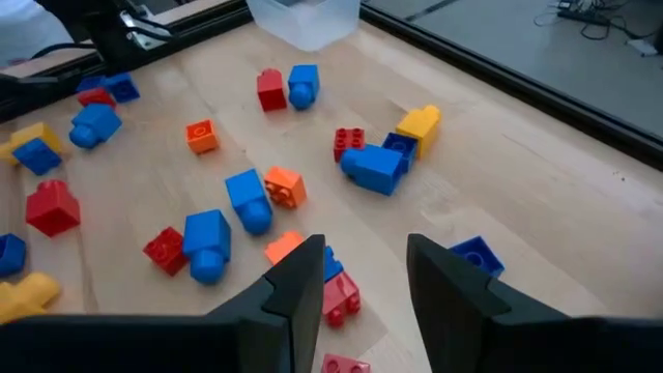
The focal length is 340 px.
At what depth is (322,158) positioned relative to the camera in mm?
377

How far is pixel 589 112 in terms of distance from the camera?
35.0 cm

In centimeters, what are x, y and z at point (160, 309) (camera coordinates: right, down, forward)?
(-14.7, 10.3, 28.3)

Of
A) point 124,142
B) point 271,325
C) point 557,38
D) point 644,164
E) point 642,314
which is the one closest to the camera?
point 271,325

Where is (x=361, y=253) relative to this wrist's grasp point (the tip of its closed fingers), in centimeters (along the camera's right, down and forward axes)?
(1.4, 3.9, 18.8)

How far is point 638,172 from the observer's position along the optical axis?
1.045 ft

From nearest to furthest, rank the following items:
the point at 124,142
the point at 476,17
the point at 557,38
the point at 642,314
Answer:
the point at 642,314 → the point at 124,142 → the point at 557,38 → the point at 476,17

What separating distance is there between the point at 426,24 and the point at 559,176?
7.591ft

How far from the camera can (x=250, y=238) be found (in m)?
0.319

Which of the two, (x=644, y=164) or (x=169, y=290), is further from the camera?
(x=644, y=164)

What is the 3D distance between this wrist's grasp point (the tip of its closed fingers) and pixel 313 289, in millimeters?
33

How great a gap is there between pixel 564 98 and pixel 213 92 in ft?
1.452

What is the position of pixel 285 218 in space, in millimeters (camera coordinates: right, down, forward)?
(-47, 29, 330)

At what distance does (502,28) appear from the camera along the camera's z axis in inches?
85.04

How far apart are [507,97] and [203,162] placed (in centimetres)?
37.2

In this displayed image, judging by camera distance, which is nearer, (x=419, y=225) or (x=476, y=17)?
(x=419, y=225)

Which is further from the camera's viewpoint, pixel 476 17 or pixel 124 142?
pixel 476 17

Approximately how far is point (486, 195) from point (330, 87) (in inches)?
9.82

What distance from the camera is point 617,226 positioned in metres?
0.286

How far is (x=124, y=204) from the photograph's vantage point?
1.193ft

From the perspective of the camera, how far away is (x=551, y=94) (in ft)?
1.225

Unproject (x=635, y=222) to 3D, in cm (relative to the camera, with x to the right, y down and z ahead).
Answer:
(26.2, 3.0, 28.7)

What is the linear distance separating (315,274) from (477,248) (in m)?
0.221

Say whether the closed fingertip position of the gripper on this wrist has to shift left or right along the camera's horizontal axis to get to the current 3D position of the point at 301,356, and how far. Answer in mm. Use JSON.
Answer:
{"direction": "left", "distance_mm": 17}

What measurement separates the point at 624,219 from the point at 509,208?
0.307ft

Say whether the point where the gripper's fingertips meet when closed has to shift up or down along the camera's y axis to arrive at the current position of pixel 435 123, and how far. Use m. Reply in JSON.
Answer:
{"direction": "up", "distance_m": 0.086}

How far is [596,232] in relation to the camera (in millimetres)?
285
